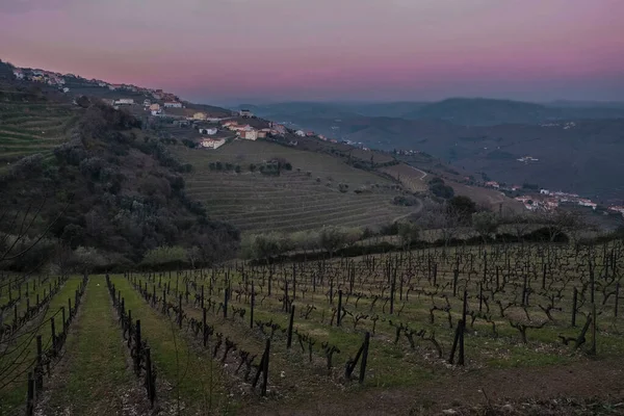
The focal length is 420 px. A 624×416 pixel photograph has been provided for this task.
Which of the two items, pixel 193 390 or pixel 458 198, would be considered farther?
pixel 458 198

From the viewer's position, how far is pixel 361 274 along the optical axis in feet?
100

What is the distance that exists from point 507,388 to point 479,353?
2.13m

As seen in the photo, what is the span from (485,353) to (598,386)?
2679 millimetres

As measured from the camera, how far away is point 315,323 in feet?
51.7

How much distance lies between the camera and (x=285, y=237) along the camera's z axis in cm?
5634

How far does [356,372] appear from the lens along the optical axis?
10.6m

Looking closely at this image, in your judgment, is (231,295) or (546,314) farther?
(231,295)

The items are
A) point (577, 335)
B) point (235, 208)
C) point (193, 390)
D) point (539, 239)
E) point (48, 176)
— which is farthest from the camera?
point (235, 208)

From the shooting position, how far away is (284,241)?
54500 mm

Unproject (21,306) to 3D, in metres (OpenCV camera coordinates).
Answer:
(-18.32, 6.19, 26.72)

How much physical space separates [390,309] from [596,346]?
7.15 m

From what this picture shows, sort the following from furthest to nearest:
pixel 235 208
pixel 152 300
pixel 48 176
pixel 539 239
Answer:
pixel 235 208
pixel 48 176
pixel 539 239
pixel 152 300

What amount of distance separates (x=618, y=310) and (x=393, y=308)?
27.9 feet

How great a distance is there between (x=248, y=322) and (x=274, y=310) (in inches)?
109

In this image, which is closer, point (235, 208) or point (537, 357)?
point (537, 357)

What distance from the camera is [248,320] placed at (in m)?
16.9

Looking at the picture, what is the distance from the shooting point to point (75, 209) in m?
60.8

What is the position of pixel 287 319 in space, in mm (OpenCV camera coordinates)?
(-968, 4430, 16797)

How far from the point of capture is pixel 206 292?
91.8 ft

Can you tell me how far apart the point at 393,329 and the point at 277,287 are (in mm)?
14597

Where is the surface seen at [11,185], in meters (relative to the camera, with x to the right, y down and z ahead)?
(-40.12, -2.99, 56.69)

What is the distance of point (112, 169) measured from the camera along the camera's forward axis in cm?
7350
